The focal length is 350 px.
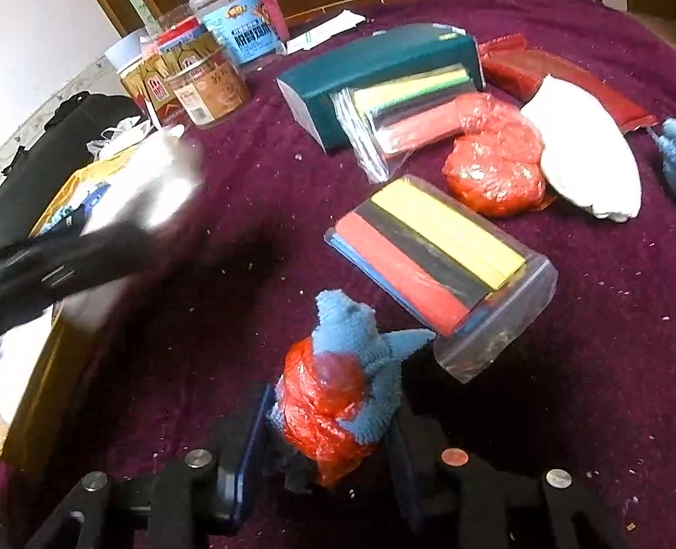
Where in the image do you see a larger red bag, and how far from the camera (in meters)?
[495, 164], 0.154 meters

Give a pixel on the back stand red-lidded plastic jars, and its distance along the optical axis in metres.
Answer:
[207,77], 0.343 metres

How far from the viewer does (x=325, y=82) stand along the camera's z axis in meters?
0.219

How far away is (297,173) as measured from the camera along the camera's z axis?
25.3 cm

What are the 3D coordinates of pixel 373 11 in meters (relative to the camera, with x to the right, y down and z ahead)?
(0.067, -0.476, 0.505)

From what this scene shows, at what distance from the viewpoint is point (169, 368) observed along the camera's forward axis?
181mm

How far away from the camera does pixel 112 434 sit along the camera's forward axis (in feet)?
0.537

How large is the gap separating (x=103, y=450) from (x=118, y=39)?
202.8 cm

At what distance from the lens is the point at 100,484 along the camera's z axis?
0.191ft

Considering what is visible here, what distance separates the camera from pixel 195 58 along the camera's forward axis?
1.070 feet

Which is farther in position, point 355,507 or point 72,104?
point 72,104

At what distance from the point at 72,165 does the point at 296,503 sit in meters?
1.510

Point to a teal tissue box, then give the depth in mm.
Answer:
[385, 60], 215 mm

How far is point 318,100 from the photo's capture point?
0.217m

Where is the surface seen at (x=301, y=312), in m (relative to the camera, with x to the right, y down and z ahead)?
(-0.018, 0.019, 0.175)

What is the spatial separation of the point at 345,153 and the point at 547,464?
0.749ft

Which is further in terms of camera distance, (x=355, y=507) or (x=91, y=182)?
(x=91, y=182)

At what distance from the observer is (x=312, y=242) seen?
0.203 m

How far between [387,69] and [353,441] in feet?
0.746

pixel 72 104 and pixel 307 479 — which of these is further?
pixel 72 104

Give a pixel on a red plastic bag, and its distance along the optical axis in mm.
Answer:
(322, 405), 97 mm
